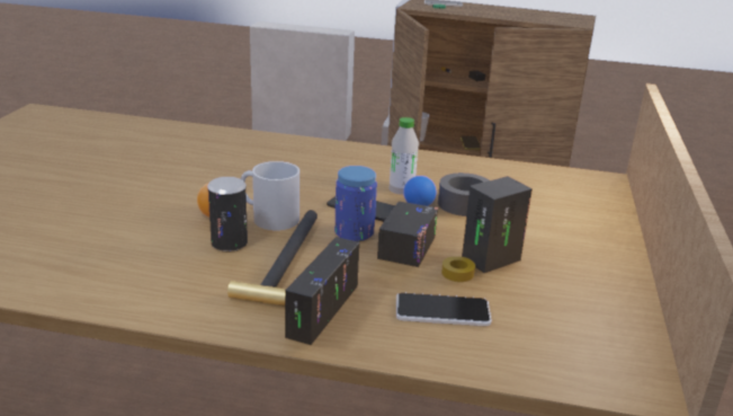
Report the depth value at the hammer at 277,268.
1.24 m.
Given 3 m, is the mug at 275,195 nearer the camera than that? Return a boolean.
True
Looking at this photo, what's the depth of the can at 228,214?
1.30 m.
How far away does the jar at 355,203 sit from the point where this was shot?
1.35 m.
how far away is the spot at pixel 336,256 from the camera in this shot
1.17 m.
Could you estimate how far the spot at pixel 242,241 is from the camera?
1.34 m.
